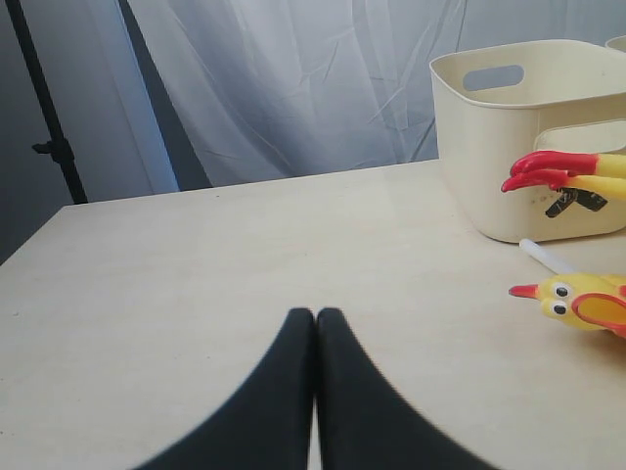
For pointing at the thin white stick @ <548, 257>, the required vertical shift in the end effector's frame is down.
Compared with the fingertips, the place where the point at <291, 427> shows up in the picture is lower.
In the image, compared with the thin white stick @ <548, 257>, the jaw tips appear lower.
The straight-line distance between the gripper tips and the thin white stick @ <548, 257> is 39 centimeters.
